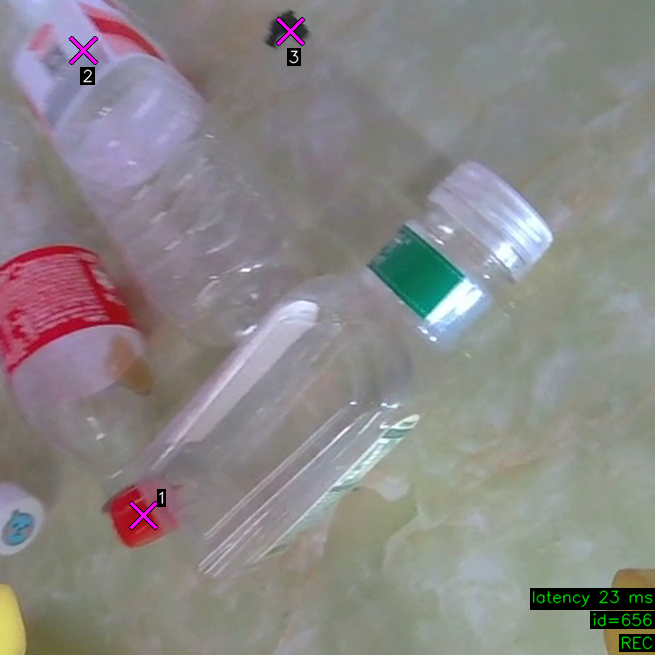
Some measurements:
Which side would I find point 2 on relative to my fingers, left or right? left
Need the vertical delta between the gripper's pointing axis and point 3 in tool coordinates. 8.9 cm up
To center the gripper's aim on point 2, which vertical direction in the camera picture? up
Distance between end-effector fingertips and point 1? 17.4 cm
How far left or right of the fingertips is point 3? 0.7 cm to the left
